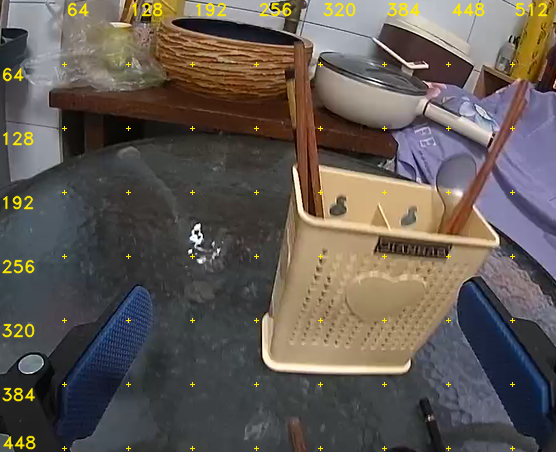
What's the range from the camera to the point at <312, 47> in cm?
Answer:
84.6 cm
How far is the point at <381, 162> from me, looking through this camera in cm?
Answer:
87.0 cm
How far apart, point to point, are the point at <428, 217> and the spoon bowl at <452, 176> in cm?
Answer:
4.0 cm
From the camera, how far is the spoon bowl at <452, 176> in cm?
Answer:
27.0 cm
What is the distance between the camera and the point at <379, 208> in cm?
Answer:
28.8 cm
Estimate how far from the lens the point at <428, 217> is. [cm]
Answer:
29.4 cm
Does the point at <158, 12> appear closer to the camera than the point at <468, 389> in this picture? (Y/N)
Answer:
N
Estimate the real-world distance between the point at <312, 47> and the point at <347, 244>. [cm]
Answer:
76.2 cm
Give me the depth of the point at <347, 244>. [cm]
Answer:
22.4 cm
